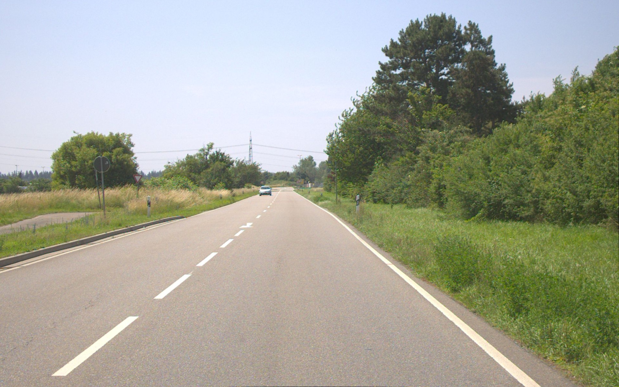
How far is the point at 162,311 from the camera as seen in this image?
13229mm

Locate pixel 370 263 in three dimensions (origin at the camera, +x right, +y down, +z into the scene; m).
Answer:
(1.20, 1.40, 21.10)

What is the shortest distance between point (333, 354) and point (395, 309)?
3.58 metres

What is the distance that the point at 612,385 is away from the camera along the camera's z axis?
7.97 meters

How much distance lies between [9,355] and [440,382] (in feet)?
13.5

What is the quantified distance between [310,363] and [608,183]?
16990 mm

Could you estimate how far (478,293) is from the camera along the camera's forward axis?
1403 cm

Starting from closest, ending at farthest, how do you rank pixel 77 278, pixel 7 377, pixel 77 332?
1. pixel 7 377
2. pixel 77 332
3. pixel 77 278

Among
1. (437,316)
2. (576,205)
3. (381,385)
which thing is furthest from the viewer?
(576,205)

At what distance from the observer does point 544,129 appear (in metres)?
33.2

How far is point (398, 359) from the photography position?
31.4 ft

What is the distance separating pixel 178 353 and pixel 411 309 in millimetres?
4124

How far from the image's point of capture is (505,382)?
8391 millimetres

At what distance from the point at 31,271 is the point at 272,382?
13.0m

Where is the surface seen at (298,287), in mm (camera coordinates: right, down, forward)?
(-127, 1429, 16208)

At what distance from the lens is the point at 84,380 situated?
28.4 feet

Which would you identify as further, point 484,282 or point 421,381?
point 484,282

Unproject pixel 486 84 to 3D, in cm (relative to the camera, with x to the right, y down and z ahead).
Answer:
(1149, -672, 7109)

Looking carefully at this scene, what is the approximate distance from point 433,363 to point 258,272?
32.3 ft

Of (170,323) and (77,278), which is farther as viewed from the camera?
(77,278)

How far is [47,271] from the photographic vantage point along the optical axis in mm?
20542

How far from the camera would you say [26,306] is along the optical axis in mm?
14306

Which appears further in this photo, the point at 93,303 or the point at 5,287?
the point at 5,287
